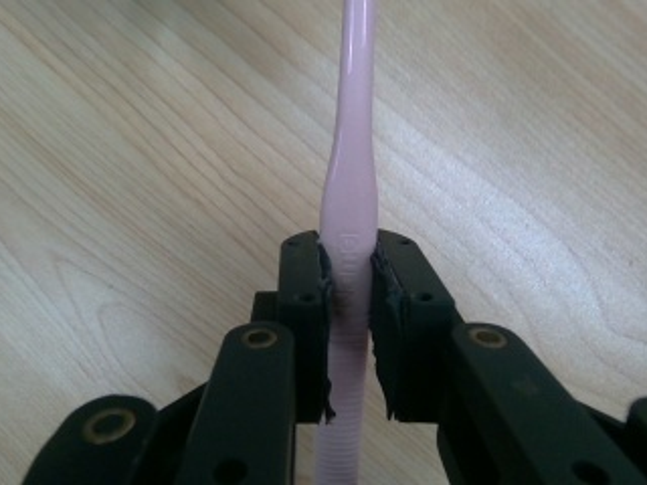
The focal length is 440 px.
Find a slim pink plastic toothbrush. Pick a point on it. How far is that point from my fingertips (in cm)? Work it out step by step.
Where the fingertips would meet: at (341, 267), depth ~ 11.2 cm
Slim pink plastic toothbrush: at (350, 199), depth ~ 8.6 cm
Ahead = object depth - fingertip depth = 8.6 - 11.2 = -2.6 cm
Right of the fingertips ~ 0.0 cm
Down from the fingertips ~ -1.5 cm
Distance = sqrt(ahead**2 + right**2 + down**2) = sqrt((-2.6)**2 + 0.0**2 + (-1.5)**2) = 3.0 cm
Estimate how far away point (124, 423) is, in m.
0.057
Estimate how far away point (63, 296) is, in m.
0.178
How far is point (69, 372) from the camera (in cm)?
17.7
